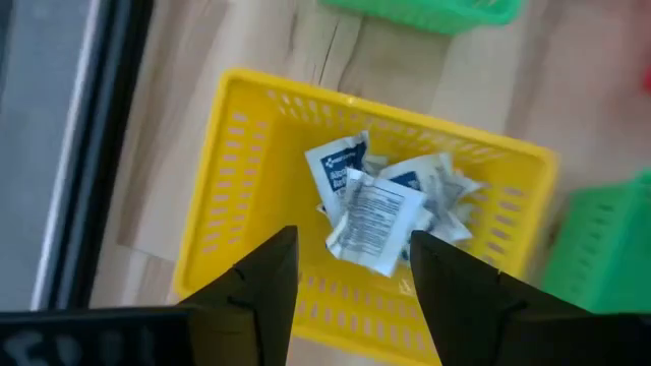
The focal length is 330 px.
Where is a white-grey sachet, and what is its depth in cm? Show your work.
Pixel: (375, 220)
Edges: (356, 263), (387, 180)
Size in pixels = √((387 − 356)² + (263 − 180)²) = 89 px
Real size ≈ 4.8 cm
Depth = focal length × real size / size in pixels = 330 × 4.8 / 89 = 17.8 cm
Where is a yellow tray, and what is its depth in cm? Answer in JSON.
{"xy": [229, 203], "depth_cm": 18.2}
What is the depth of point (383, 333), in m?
0.169
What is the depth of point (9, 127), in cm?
22.5
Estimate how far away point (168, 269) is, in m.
0.223
